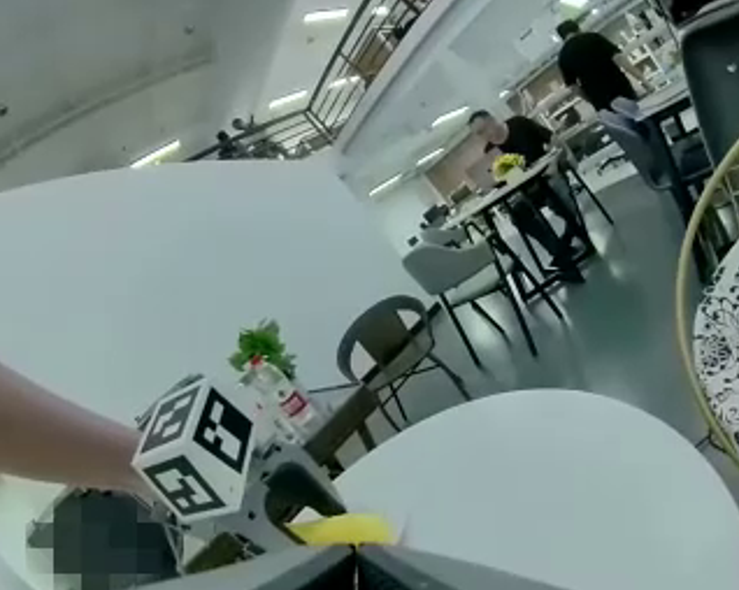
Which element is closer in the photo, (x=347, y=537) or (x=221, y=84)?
(x=347, y=537)

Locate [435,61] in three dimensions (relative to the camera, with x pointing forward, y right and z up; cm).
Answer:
(388.8, 75.7, 274.8)

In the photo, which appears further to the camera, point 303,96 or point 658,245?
point 303,96

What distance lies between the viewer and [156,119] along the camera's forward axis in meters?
5.08

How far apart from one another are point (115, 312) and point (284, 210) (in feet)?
5.46

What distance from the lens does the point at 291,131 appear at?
5716 millimetres

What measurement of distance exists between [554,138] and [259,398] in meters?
2.71

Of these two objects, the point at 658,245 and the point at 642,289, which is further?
the point at 658,245

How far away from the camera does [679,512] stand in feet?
0.44

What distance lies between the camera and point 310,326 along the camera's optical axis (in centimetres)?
285.2

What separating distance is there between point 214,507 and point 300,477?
11.3 cm

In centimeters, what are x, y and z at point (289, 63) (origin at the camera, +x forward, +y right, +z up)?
(528.5, -122.4, 372.8)

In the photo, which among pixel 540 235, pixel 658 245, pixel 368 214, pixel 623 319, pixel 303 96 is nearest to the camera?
pixel 623 319

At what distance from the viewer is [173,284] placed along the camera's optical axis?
2.50 metres

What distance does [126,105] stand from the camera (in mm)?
4662

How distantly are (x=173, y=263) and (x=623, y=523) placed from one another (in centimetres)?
296.0

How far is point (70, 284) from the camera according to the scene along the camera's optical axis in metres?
2.18

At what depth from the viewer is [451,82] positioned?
13.733 ft

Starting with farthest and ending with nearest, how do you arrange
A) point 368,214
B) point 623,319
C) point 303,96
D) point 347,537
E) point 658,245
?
point 303,96, point 368,214, point 658,245, point 623,319, point 347,537

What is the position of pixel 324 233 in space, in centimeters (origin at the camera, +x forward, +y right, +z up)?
(327.9, -41.3, 57.4)

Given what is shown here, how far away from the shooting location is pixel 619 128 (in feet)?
4.20

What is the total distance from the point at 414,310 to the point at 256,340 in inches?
37.41

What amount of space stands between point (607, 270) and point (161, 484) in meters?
2.43
